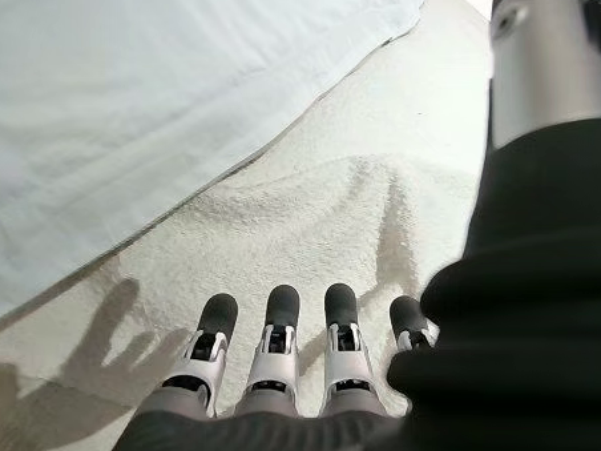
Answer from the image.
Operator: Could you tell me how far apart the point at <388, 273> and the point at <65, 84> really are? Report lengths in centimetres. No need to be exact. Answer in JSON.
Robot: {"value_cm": 25}
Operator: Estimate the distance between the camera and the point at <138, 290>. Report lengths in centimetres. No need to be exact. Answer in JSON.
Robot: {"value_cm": 28}
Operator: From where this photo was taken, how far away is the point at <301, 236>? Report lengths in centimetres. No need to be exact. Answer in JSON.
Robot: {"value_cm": 30}
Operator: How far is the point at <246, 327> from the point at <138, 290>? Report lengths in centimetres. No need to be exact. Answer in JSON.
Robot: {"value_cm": 8}
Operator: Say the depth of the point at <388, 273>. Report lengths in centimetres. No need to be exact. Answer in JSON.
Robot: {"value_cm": 30}
